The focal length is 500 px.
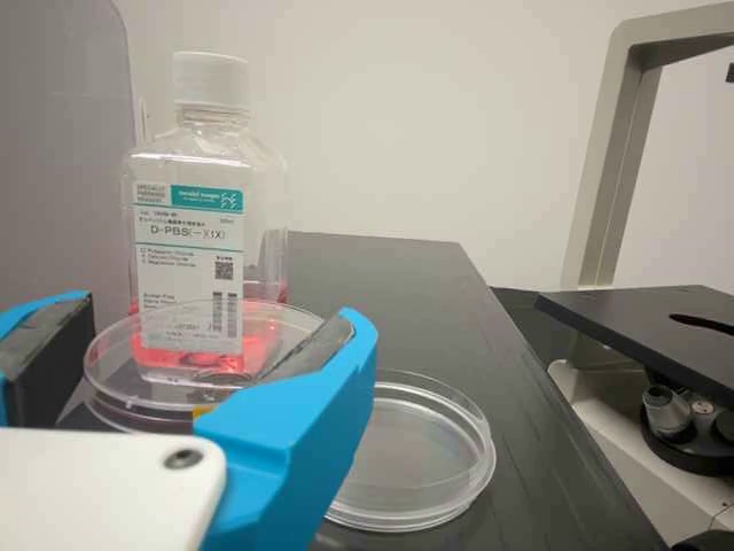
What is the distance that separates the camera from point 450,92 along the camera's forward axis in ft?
3.429

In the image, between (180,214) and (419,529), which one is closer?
(419,529)

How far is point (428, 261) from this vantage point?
0.582 meters

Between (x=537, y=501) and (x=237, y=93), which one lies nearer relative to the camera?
(x=537, y=501)

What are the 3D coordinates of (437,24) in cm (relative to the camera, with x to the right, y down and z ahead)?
(13.9, -49.9, 100.7)

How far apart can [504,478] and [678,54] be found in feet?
1.139

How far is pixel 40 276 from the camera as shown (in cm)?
29.3

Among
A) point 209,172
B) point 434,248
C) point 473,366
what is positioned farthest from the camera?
point 434,248

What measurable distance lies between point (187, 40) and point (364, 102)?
38.5 cm

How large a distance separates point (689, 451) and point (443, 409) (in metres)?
0.188

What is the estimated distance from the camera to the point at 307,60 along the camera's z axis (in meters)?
1.038

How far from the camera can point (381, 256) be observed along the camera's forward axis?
0.585 meters

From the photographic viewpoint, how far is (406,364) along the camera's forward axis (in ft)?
1.023

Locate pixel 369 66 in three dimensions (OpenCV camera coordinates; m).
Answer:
(0.004, -0.430, 1.035)

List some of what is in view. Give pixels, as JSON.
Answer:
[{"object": "lid", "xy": [196, 346]}]

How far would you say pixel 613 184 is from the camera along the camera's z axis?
1.392 ft

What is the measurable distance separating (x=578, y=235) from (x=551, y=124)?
70.2 cm

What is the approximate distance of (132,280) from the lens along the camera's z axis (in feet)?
0.891
